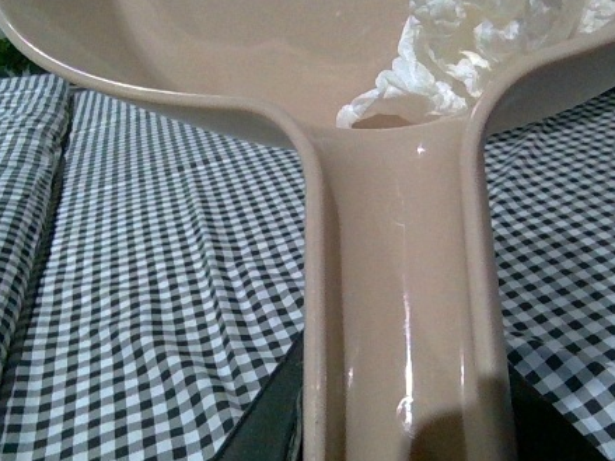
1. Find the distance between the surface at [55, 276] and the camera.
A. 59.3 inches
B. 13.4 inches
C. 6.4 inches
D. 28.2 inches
D.
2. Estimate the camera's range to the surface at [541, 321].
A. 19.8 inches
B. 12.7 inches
A.
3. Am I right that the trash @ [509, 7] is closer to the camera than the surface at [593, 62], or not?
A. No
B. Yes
A.
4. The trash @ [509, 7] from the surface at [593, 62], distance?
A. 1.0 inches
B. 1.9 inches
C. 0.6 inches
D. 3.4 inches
B.
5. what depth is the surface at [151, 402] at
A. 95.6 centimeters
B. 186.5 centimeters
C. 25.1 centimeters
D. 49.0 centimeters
D.
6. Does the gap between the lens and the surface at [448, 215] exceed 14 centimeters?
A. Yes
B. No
B.
